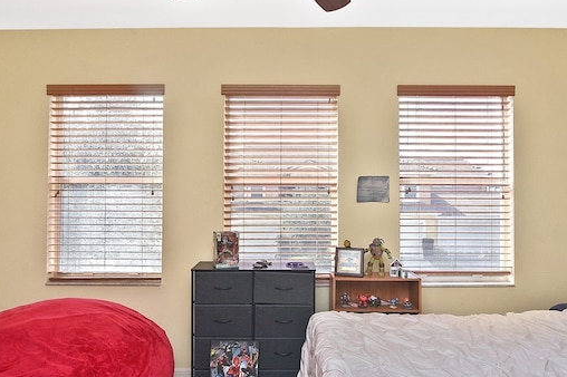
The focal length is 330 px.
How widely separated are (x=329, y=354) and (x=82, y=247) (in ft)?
7.16

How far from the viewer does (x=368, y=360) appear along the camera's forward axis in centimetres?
145

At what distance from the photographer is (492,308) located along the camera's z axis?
259cm

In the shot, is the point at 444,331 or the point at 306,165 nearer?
the point at 444,331

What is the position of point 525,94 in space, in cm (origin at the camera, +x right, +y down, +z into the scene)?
(194, -75, 268)

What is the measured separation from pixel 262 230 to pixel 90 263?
1.42 m

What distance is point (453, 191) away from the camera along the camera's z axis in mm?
2668

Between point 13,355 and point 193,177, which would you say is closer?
point 13,355

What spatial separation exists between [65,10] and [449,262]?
351cm

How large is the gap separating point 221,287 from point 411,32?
2459mm

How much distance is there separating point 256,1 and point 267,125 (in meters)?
0.86

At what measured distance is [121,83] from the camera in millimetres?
2692

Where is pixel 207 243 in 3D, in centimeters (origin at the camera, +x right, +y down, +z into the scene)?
(-62, 45, 262)

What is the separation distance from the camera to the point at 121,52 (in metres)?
2.70

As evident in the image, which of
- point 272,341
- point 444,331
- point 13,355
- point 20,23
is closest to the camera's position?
point 13,355

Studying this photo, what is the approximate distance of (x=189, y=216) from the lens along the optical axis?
2635 millimetres

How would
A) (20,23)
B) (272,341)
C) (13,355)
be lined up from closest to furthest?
1. (13,355)
2. (272,341)
3. (20,23)

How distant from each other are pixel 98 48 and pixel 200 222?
5.33 feet

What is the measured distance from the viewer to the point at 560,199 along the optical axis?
2.64 m

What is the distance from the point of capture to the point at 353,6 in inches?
95.3

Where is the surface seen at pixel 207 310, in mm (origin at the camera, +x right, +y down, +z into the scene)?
(-533, 855, 2241)

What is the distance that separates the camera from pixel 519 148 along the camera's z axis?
105 inches

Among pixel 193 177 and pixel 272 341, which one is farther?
pixel 193 177
